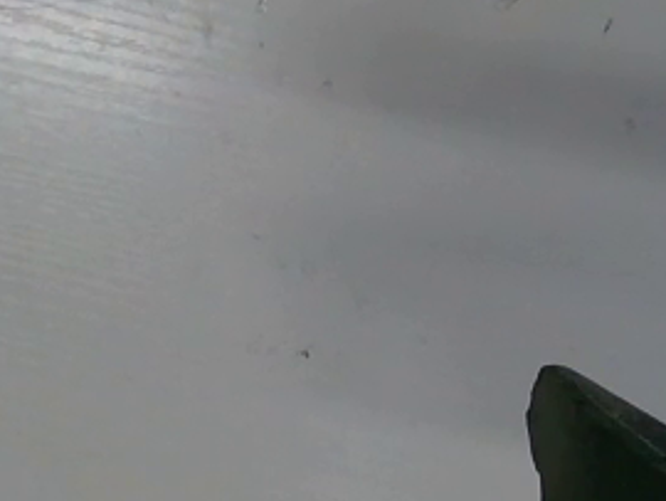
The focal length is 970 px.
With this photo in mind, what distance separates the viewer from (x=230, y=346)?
247mm

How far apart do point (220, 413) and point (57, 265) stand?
0.058m

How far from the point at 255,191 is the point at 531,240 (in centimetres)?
6.4

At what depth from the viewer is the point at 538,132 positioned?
0.692 feet

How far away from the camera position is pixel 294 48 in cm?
20.9

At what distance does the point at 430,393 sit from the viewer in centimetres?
24.6

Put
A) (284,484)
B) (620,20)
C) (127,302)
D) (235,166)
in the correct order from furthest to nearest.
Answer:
(284,484)
(127,302)
(235,166)
(620,20)

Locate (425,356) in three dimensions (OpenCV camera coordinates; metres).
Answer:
(0.023, 0.026, 0.241)

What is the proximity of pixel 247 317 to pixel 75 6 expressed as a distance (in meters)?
0.085

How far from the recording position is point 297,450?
26.0 cm

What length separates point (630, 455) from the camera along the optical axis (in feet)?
0.348

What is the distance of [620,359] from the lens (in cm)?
23.4

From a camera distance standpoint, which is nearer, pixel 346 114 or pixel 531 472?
pixel 346 114

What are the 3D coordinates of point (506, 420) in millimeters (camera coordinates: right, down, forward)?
(44, 43, 247)

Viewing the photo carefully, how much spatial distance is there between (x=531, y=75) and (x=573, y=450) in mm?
101

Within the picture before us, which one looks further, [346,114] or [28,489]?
[28,489]

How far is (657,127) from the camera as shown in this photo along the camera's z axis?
20.8 cm

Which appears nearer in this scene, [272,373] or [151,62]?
[151,62]

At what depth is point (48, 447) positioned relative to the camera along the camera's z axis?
0.271 m

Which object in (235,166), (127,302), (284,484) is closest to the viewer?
(235,166)

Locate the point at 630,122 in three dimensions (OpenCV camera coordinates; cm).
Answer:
(6.2, -2.7, 20.8)

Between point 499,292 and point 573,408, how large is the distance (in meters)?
0.103

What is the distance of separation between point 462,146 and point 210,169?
58 mm
